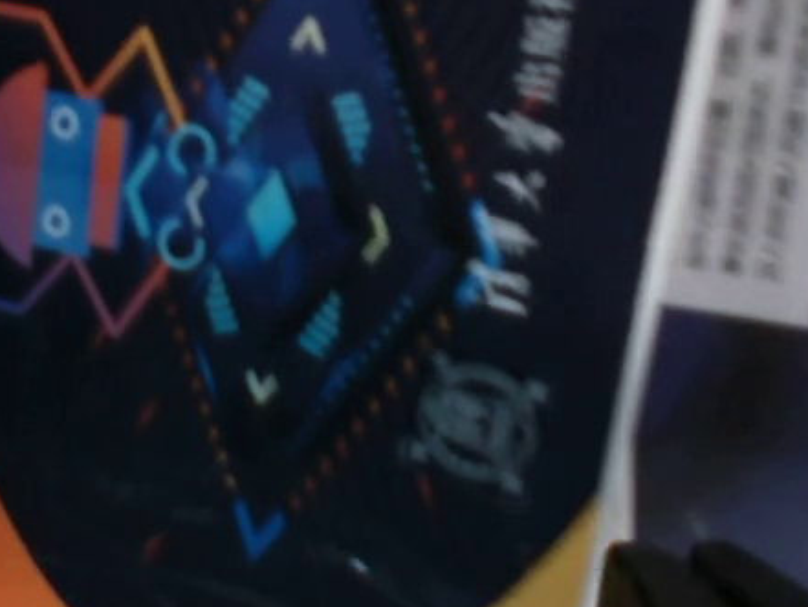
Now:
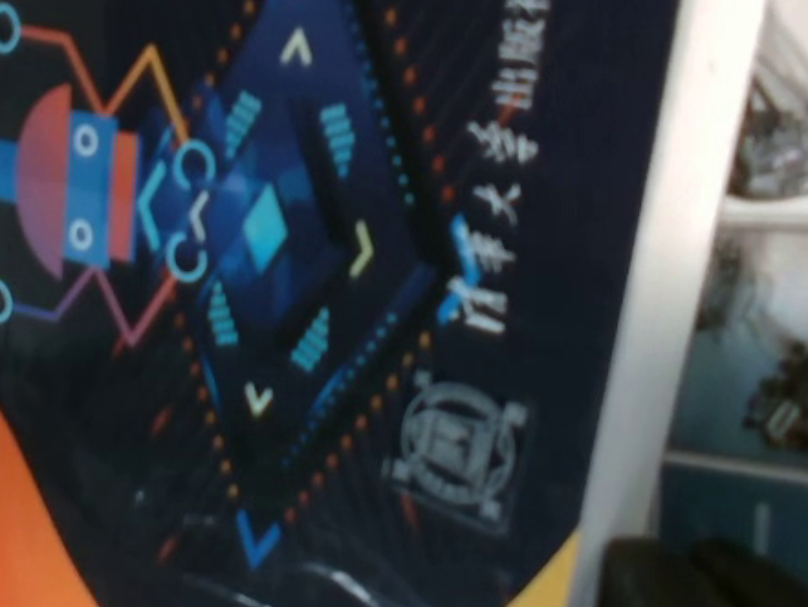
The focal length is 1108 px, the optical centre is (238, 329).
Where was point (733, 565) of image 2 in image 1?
on the gripper
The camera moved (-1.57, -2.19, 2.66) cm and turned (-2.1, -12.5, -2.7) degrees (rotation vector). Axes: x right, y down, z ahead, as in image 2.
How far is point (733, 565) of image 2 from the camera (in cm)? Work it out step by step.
Same point in image 1: it moves with the camera, so can't triangulate
Estimated depth ~ 10.8 cm
